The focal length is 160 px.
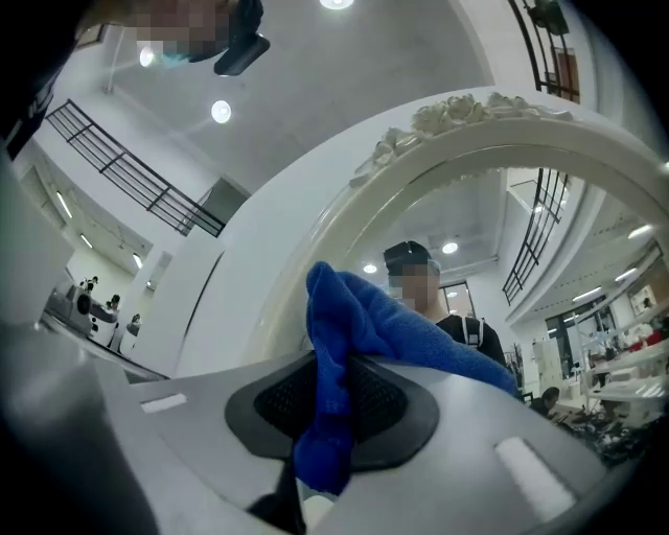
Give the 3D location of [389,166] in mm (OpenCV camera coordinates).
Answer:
(61, -116, 154)

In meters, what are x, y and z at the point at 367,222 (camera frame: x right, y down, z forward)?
(0.037, -0.054, 0.171)

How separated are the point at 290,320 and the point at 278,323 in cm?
1.1

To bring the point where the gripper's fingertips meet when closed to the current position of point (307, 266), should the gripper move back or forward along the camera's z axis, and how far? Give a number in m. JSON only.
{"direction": "forward", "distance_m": 0.043}

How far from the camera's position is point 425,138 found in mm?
137

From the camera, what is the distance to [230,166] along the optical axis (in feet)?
10.069

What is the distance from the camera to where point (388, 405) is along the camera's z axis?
0.196ft

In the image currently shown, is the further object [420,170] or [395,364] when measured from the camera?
[420,170]

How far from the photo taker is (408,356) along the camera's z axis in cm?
9.3

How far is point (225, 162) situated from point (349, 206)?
4.629 metres

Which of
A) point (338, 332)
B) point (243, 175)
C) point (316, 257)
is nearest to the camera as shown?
point (338, 332)

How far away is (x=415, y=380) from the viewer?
0.188ft

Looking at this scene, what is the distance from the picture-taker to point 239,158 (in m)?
2.945

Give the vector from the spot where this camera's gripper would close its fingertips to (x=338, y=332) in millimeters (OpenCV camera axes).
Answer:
(9, -11, -5)

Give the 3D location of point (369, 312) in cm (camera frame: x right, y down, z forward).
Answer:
(2.4, 2.9, 10.4)

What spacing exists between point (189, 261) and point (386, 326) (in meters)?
1.142

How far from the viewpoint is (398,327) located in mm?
98

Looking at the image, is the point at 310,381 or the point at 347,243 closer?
the point at 310,381

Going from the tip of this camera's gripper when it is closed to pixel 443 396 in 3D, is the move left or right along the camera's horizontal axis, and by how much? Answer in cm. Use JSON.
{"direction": "right", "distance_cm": 4.8}

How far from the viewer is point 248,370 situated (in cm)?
6.5

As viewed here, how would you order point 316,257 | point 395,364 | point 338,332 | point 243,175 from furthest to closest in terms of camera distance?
point 243,175
point 316,257
point 338,332
point 395,364

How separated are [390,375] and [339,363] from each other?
4.1 centimetres

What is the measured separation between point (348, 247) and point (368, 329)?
0.313 ft

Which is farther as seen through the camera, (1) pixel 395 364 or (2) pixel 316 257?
(2) pixel 316 257

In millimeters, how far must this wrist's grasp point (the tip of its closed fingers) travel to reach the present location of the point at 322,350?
6

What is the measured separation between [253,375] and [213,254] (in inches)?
44.66

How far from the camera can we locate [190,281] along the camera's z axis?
2.480 ft
